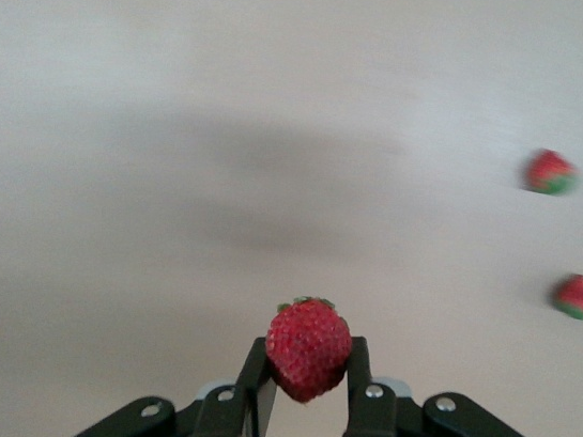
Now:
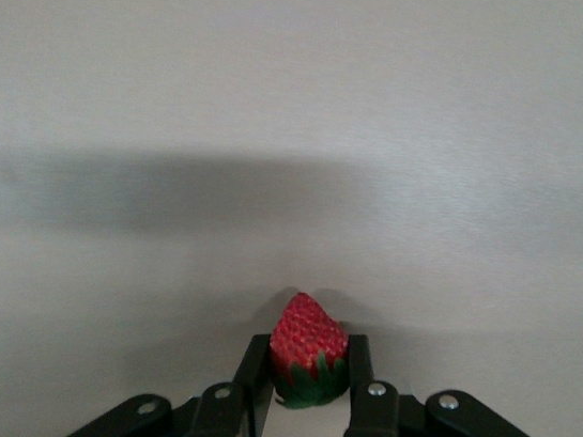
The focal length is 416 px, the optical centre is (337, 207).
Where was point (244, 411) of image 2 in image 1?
on the gripper
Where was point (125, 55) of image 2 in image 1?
[491, 15]
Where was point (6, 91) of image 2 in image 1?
[435, 29]
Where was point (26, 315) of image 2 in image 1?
[424, 134]
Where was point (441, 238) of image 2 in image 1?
out of view
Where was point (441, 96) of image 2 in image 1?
out of view
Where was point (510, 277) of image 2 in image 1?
out of view
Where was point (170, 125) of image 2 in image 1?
[506, 52]
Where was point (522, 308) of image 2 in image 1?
out of view
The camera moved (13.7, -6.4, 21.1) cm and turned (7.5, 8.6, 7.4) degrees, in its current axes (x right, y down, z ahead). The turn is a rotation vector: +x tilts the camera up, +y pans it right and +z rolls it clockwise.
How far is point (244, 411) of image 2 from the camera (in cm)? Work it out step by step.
In image 1: it moves with the camera, so can't triangulate
Estimated depth ≈ 11.3 cm
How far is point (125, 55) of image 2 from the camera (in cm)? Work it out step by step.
In image 1: (491, 15)
Lens distortion: small
With the camera's turn undone = (491, 15) rotated by (-7.5, -8.6, -7.4) degrees = (398, 71)
Shift in x = 398 - 125 = 273 px
Pixels from centre = 398 - 337 = 61 px
Depth = (focal length * move right - pixels from centre * move ahead) / shift = (416 * 13.7 - 61 * 21.1) / 273 = (5699.2 - 1287.1) / 273 = 4412.1 / 273 = 16.2 cm
